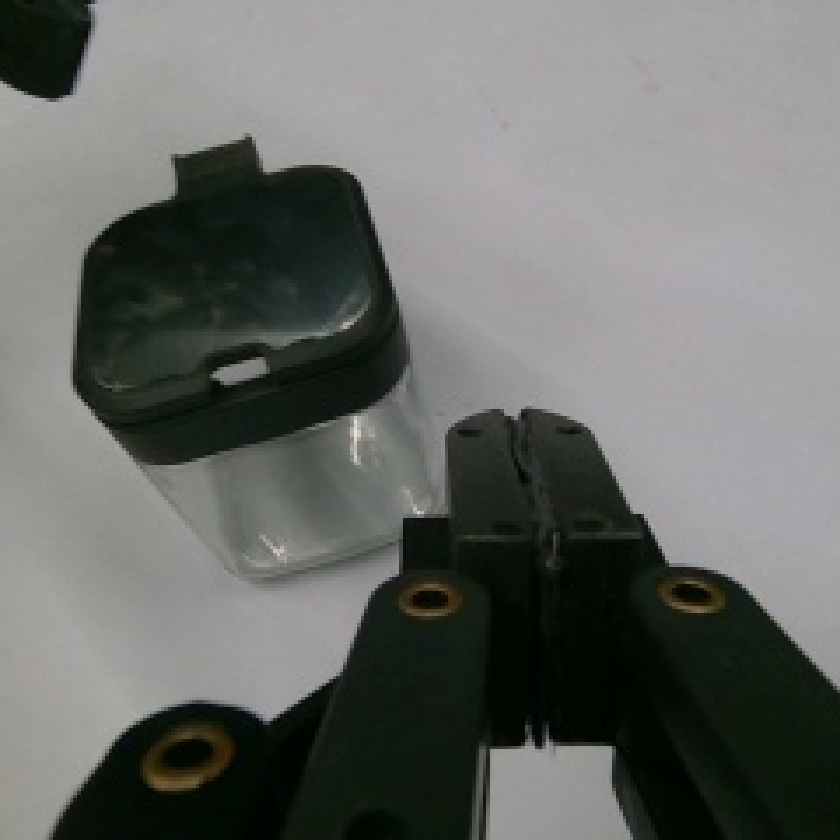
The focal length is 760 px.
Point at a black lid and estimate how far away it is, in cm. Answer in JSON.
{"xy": [232, 313], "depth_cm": 17.0}
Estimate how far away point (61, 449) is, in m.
0.268
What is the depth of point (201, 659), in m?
0.215
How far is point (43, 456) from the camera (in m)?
0.266
